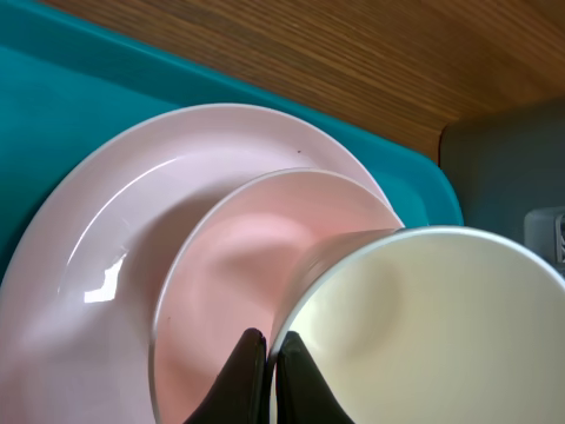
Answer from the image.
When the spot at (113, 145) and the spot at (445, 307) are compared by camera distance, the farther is the spot at (113, 145).
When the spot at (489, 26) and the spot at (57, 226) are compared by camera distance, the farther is the spot at (489, 26).
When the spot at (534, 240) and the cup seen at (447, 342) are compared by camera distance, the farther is the spot at (534, 240).
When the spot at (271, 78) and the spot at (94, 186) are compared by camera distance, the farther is the spot at (271, 78).
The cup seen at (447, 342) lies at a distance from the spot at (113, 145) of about 135mm.
